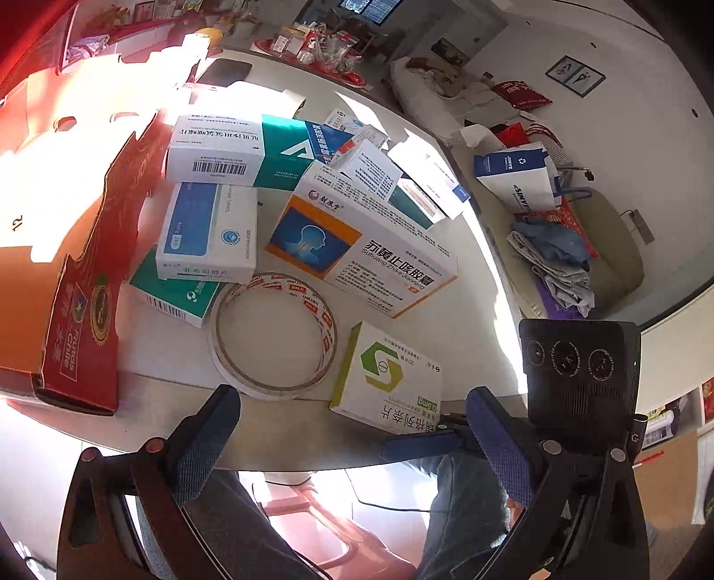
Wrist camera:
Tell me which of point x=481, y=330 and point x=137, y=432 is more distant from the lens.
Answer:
Point x=481, y=330.
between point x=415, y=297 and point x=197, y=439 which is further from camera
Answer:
Point x=415, y=297.
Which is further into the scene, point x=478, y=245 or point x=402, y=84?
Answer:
Point x=402, y=84.
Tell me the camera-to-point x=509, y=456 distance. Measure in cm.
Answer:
6.7 cm.
